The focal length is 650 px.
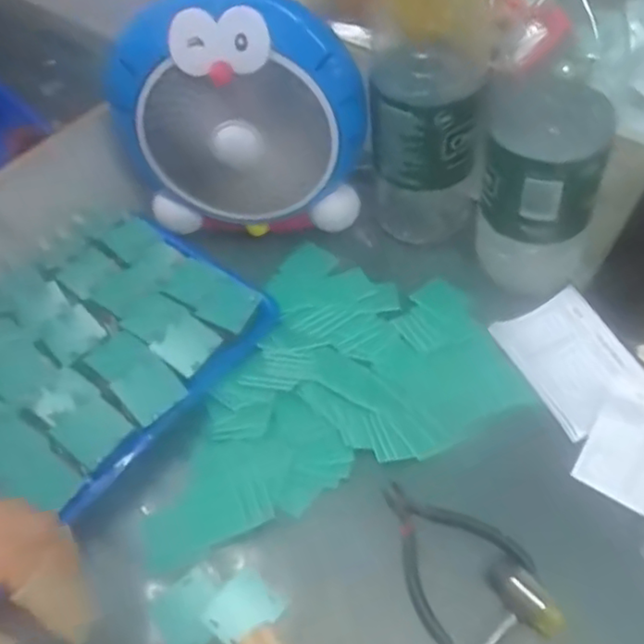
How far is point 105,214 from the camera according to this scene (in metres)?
0.659

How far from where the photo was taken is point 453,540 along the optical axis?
1.625 feet

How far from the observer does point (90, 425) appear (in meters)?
0.530

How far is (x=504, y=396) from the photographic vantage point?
0.561m

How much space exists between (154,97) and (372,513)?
0.407 meters

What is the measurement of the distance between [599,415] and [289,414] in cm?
25.5

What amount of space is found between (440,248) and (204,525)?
0.363m

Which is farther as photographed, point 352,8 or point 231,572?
point 352,8

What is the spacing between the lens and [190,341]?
0.571 m

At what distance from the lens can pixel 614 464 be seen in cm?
51.0

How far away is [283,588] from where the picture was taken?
19.09 inches

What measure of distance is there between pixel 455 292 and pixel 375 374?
0.135 meters

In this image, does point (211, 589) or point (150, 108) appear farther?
point (150, 108)

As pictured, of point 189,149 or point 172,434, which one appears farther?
point 189,149

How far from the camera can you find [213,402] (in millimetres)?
551

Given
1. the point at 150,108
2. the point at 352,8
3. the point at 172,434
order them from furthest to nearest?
the point at 352,8 > the point at 150,108 > the point at 172,434

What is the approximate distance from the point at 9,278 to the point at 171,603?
323 millimetres

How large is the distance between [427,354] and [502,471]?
125mm

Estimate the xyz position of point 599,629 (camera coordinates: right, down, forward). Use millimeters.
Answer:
(194, 215, 457)

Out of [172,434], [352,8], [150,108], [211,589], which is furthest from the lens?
[352,8]

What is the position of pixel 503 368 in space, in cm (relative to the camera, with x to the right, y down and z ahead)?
(16.5, 4.2, 58.1)

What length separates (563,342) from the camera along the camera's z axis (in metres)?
0.586

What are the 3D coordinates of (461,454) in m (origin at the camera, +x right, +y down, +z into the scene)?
(0.114, 0.108, 0.530)
